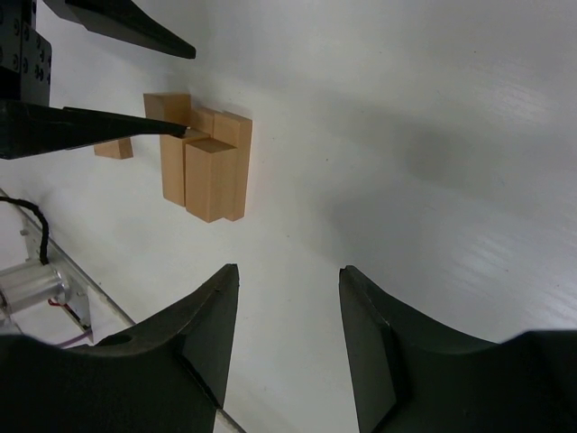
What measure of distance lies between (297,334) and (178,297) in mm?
155

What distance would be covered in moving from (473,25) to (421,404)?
6.27 inches

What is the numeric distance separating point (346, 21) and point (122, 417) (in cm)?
19.5

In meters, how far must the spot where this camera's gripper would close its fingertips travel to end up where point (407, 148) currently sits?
0.09

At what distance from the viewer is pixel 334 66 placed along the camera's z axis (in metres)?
0.20

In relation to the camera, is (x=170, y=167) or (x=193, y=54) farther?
(x=170, y=167)

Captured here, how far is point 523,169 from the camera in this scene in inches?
6.20

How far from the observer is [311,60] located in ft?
0.66

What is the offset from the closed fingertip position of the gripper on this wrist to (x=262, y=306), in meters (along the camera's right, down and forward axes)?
(-0.024, 0.049, 0.145)

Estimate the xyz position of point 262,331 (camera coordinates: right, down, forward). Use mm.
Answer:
(-28, 95, 304)

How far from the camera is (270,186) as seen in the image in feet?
0.82

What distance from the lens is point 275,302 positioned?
0.928 feet

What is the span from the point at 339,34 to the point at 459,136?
0.08 m

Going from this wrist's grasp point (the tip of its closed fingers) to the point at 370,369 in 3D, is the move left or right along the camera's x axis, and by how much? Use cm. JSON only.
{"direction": "right", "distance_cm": 2.2}

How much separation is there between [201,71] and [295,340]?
0.708 ft

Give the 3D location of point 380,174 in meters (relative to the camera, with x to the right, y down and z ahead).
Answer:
(0.048, -0.026, 0.198)

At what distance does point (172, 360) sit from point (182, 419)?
16 mm

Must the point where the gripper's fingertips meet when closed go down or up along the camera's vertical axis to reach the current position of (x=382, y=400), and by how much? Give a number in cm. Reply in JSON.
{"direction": "down", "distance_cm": 1.9}

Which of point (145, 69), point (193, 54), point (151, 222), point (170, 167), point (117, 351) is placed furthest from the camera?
point (151, 222)

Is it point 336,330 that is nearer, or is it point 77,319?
point 336,330

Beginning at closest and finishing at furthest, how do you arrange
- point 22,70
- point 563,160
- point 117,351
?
point 117,351
point 563,160
point 22,70

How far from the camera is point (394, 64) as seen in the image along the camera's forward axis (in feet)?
0.58

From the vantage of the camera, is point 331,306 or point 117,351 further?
point 331,306

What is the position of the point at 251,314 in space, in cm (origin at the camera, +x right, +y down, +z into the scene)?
(-3.8, 8.1, 30.6)

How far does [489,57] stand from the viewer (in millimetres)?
153

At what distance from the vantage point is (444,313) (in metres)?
0.20

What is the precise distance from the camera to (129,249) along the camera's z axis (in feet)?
1.32
